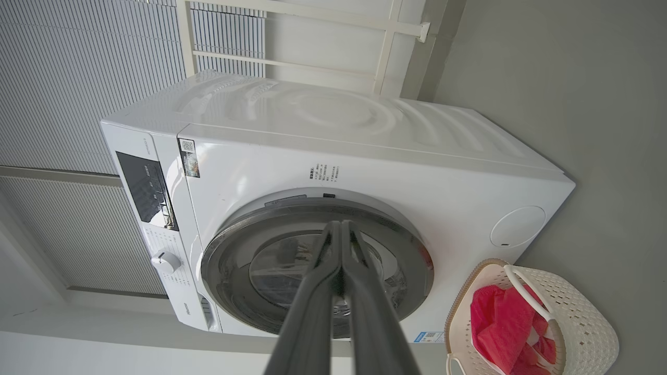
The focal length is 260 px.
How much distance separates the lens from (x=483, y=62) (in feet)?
2.58

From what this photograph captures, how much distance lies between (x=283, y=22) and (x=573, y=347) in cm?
131.1

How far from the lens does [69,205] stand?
59.34 inches

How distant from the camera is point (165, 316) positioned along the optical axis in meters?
1.78

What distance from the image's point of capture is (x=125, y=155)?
43.8 centimetres

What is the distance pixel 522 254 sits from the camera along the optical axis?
56.8cm

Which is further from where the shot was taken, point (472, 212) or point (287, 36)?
point (287, 36)

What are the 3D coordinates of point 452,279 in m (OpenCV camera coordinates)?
(0.276, 0.212, 0.583)

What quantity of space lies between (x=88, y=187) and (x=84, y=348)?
1028mm

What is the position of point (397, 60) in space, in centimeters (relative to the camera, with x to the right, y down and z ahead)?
(30.4, -58.4, 117.7)

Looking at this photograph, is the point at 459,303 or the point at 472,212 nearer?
the point at 472,212

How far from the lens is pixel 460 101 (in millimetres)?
902

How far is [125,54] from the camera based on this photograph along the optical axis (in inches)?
44.13

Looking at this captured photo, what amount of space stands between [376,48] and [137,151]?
1060 mm

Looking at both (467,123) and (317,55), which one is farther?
(317,55)

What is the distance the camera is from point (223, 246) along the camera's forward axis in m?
0.46

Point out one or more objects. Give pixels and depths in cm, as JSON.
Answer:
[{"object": "door", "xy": [234, 249], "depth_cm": 48.8}]

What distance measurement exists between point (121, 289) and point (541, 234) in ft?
8.43
